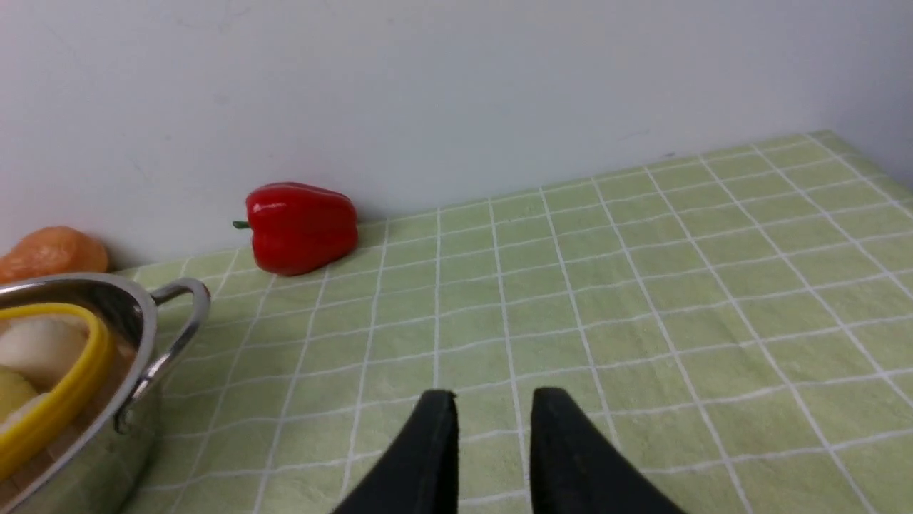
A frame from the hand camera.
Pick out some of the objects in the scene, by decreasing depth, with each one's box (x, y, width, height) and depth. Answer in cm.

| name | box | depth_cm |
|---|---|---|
| red bell pepper | [233, 182, 125, 94] | 52.5 |
| beige round object | [0, 317, 86, 74] | 39.3 |
| beige round object | [0, 366, 38, 59] | 36.6 |
| metal pot | [0, 273, 210, 241] | 32.8 |
| yellow ring | [0, 303, 116, 179] | 31.4 |

